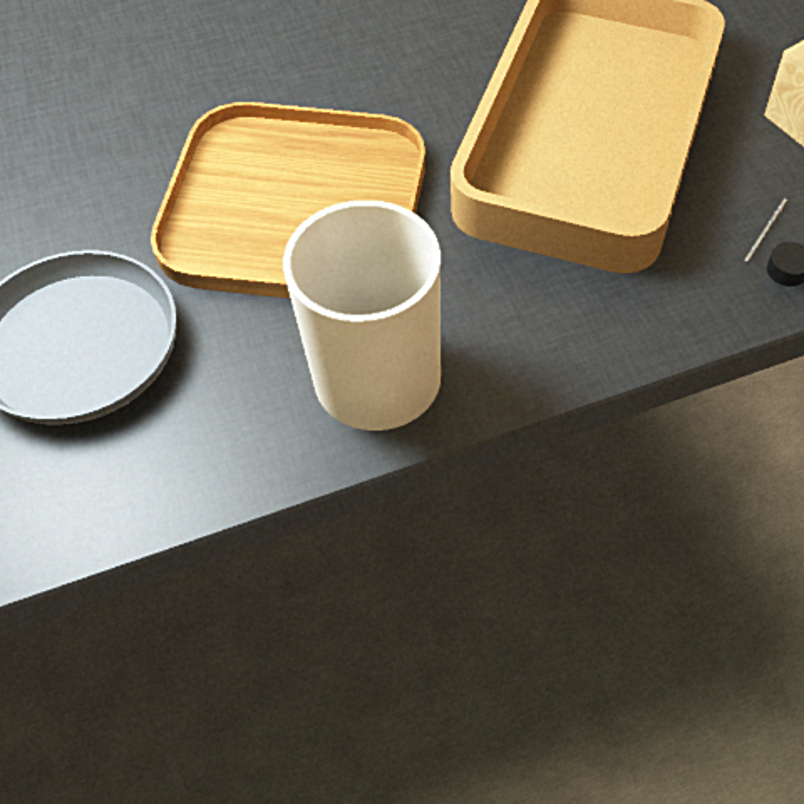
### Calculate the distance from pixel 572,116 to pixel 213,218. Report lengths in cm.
25 centimeters

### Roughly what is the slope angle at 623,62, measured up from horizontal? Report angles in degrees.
0°

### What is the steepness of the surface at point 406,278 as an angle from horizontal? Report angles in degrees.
89°

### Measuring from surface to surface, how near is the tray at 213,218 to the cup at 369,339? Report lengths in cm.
2 centimeters

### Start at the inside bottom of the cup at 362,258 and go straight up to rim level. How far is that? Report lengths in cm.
10 centimeters

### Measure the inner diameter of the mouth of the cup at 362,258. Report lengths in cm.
7 centimeters

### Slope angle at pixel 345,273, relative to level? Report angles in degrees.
89°

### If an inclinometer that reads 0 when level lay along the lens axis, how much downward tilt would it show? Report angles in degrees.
57°

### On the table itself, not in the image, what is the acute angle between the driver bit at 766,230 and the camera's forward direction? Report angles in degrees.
40°

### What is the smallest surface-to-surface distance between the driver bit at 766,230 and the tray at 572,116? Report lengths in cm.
5 centimeters

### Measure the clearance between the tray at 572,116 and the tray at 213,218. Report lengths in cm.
2 centimeters

